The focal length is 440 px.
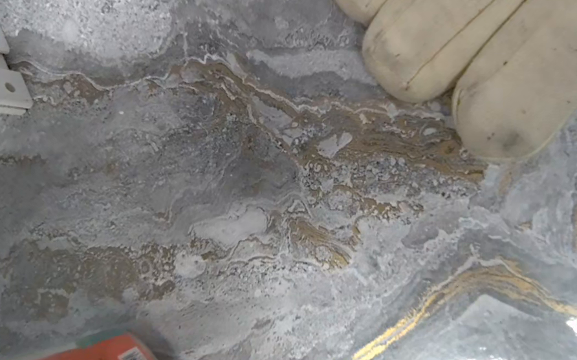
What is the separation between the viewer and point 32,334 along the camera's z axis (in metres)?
0.256

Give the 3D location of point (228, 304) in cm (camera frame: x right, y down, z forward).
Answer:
(-2.9, 5.6, 21.7)

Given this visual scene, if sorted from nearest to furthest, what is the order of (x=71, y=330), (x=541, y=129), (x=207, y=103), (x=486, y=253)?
(x=541, y=129)
(x=486, y=253)
(x=207, y=103)
(x=71, y=330)

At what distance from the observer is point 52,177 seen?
0.250 meters

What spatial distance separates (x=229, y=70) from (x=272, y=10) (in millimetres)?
34

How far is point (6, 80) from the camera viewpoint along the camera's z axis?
245mm

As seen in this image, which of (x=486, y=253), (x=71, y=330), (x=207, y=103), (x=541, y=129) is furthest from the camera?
(x=71, y=330)

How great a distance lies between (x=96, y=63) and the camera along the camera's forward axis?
0.239m

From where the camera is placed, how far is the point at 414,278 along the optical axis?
0.617ft

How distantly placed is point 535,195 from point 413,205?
0.158ft

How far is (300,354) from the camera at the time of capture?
205 millimetres

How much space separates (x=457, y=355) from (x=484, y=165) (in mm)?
75

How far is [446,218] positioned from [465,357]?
0.054 metres

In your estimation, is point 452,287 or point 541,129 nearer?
point 541,129

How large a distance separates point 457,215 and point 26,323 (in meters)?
0.242

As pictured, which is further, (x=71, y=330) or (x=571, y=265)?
(x=71, y=330)

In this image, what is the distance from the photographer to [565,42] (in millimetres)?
154

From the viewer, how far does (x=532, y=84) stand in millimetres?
156

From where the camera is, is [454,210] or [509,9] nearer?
[509,9]

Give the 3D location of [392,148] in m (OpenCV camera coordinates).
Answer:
(0.046, -0.014, 0.190)

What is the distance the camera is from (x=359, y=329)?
0.196m

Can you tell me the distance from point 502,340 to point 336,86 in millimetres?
122

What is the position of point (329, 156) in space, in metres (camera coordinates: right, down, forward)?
(0.019, -0.011, 0.199)
